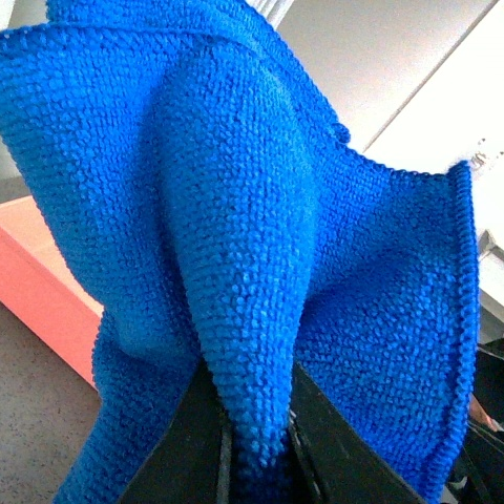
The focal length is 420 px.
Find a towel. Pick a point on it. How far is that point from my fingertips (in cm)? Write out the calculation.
Where the fingertips would meet: pixel (237, 346), depth ≈ 10.2 cm
Towel: pixel (231, 231), depth ≈ 7.6 cm
Ahead = object depth - fingertip depth = 7.6 - 10.2 = -2.6 cm
Right of the fingertips ≈ -0.3 cm
Down from the fingertips ≈ -2.6 cm
Straight-line distance = sqrt(ahead^2 + right^2 + down^2) = sqrt((-2.6)^2 + (-0.3)^2 + (-2.6)^2) = 3.7 cm
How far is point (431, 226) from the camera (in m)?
0.112
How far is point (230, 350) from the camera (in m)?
0.071
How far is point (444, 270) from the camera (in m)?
0.101
